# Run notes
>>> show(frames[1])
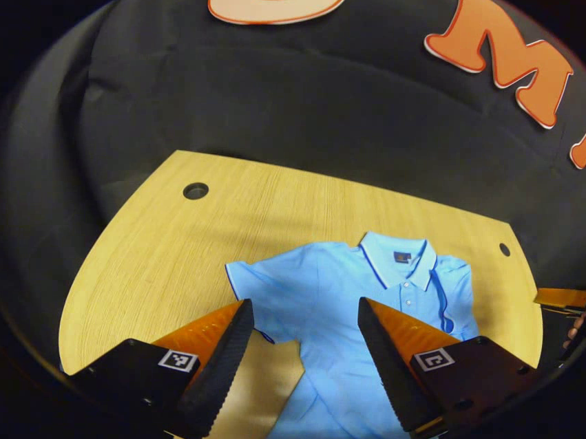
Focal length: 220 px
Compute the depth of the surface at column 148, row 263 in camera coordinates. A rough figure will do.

0.30 m.

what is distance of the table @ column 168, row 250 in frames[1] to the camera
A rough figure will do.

0.32 m.

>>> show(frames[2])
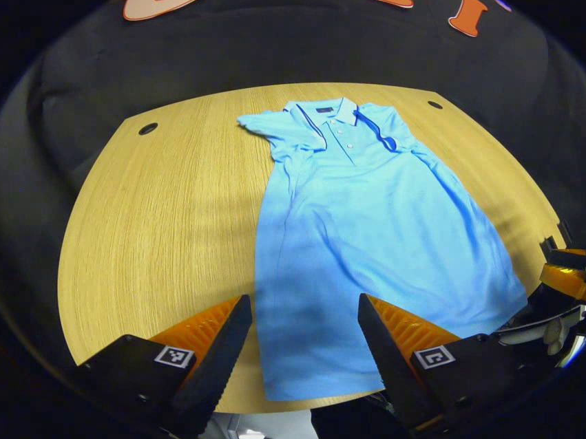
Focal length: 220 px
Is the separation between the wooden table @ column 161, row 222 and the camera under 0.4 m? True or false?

True.

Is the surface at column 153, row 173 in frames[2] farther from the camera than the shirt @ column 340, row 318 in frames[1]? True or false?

True.

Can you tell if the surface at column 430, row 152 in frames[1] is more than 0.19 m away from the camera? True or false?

True.

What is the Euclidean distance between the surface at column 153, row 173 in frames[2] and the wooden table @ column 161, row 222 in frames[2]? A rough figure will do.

0.13 m.

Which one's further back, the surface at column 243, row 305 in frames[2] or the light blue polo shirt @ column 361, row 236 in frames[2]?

The light blue polo shirt @ column 361, row 236 in frames[2].

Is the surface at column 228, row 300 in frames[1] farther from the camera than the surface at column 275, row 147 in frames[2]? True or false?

False.

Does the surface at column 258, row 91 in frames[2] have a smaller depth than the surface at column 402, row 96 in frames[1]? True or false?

False.

